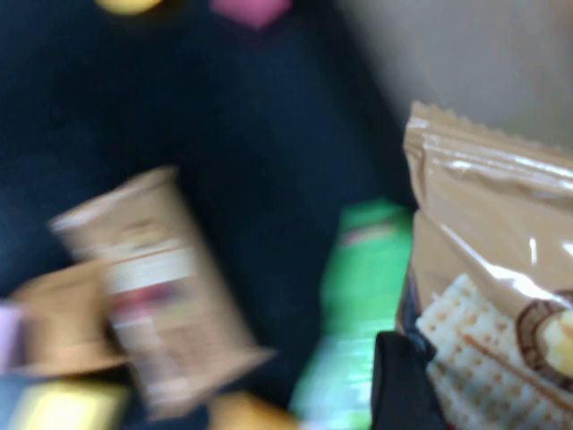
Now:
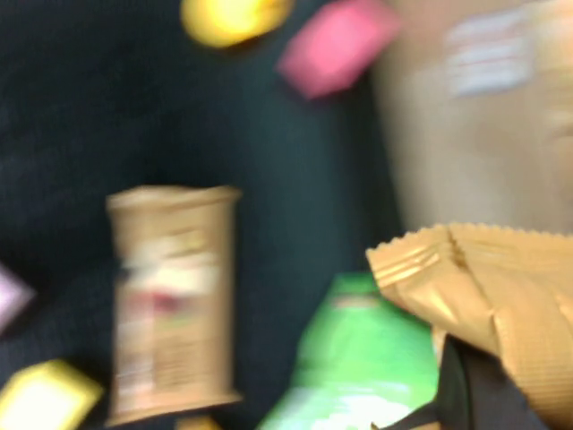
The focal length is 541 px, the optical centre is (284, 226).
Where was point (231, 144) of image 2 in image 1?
[188, 101]
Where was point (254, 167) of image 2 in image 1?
[219, 118]
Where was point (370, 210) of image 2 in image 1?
[355, 128]
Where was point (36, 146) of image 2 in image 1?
out of view
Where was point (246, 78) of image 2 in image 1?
[185, 24]
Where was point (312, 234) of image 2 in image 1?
[299, 171]
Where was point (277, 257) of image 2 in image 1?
[269, 206]
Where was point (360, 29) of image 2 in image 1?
out of view
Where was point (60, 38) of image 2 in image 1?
out of view
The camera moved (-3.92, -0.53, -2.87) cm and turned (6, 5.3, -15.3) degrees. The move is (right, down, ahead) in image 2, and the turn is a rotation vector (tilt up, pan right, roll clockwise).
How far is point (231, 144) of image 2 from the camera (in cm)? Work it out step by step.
Same point in image 1: (188, 101)
Lens distortion: small
Without the rotation = (188, 101) rotated by (-6, -5.3, 15.3) degrees = (168, 130)
Shift in x = 168 − 231 = -63 px
Pixels from centre = 168 − 284 = -116 px
Depth = (focal length × move right − pixels from centre × move ahead) / shift = (541 × (-3.92) − (-116) × (-2.87)) / (-63) = (-2120.72 − 332.92) / (-63) = -2453.64 / (-63) = 38.9 cm
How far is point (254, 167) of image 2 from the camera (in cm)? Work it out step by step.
Same point in image 1: (219, 118)
Lens distortion: small
Without the rotation = (219, 118) rotated by (-6, -5.3, 15.3) degrees = (193, 154)
Shift in x = 193 − 254 = -61 px
Pixels from centre = 193 − 284 = -91 px
Depth = (focal length × move right − pixels from centre × move ahead) / shift = (541 × (-3.92) − (-91) × (-2.87)) / (-61) = (-2120.72 − 261.17) / (-61) = -2381.89 / (-61) = 39.0 cm
